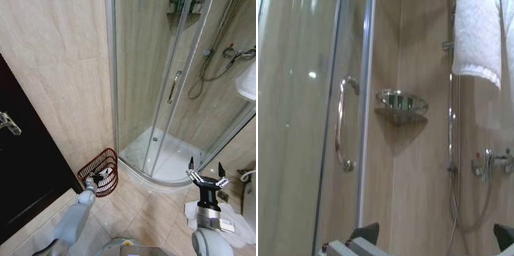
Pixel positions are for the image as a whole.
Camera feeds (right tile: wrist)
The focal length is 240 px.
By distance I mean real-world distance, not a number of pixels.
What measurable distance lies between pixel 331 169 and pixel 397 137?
35.44 inches

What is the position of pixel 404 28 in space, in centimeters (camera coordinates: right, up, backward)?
(12.3, 45.2, -150.2)

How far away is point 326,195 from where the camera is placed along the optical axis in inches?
18.81

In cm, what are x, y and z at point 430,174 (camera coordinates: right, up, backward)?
(22.8, -18.0, -120.5)

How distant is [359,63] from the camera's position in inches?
21.64

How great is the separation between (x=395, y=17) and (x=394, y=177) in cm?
71.9

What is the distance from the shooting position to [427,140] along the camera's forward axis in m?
1.256

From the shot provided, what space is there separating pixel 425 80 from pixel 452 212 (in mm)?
565

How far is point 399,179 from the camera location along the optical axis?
1303mm

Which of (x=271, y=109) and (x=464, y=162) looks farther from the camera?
(x=464, y=162)

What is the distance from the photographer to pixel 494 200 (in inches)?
38.71

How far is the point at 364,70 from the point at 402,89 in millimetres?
892

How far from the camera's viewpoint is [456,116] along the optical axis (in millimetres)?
1185

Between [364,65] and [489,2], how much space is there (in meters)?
0.272

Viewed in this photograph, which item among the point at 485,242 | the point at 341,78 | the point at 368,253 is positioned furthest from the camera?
the point at 485,242

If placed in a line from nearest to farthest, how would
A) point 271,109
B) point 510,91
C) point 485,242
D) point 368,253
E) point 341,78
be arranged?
1. point 368,253
2. point 510,91
3. point 341,78
4. point 271,109
5. point 485,242

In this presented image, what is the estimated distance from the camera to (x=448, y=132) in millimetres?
1195

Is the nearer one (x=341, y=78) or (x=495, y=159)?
(x=341, y=78)

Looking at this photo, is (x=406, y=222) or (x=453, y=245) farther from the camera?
(x=406, y=222)

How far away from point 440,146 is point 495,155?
283mm

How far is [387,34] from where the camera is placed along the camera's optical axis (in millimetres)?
1423

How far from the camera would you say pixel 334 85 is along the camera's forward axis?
0.534m

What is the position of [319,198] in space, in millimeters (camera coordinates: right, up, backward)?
(-123, -102, -477)
